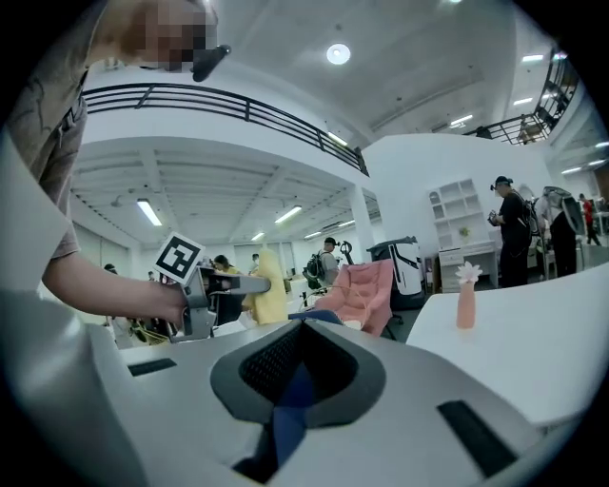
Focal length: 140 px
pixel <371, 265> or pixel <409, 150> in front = Pixel <371, 265>
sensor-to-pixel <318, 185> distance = 309 centimetres
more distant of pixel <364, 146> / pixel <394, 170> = Pixel <364, 146>
